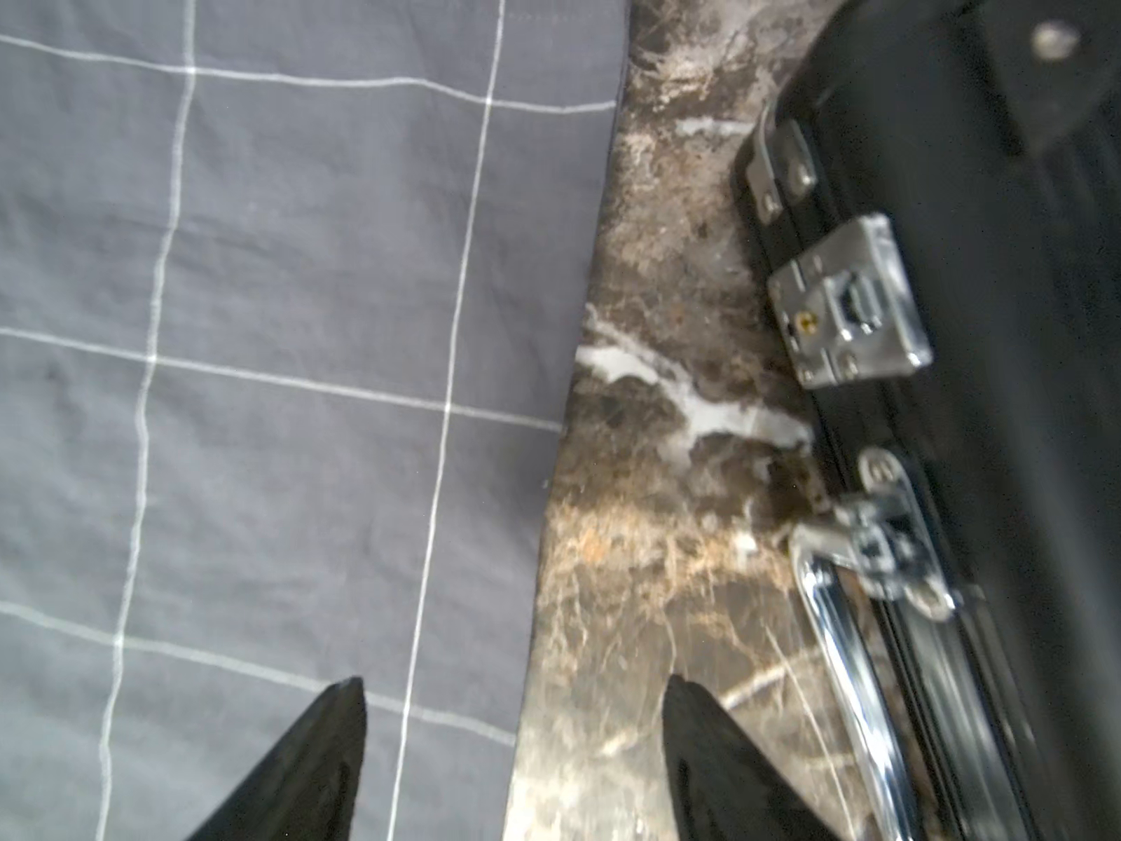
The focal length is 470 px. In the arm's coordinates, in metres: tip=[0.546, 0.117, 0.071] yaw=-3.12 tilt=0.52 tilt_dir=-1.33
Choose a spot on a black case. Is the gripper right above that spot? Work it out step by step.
Black case: pixel (1043, 364)
Spot straight below the gripper: (531, 610)
Error right in the picture: about 0.086 m
Error up in the picture: about 0.060 m
Picture right, in the arm's axes = (cos(yaw), sin(yaw)) = (cos(-3.12), sin(-3.12)) = (-1.000, -0.022)
Picture up, in the arm's axes = (-sin(yaw), cos(yaw)) = (0.022, -1.000)
Move = error right * picture right + error up * picture up = 0.086 * (-1.000, -0.022) + 0.060 * (0.022, -1.000) = (-0.085, -0.062) m
New position = tip + move = (0.546, 0.117) + (-0.085, -0.062) = (0.461, 0.055) m
Length of the move = sqrt((-0.085)^2 + (-0.062)^2) = 0.105 m
Lined up (within 0.02 m)? 0.105 >= 0.02, so no
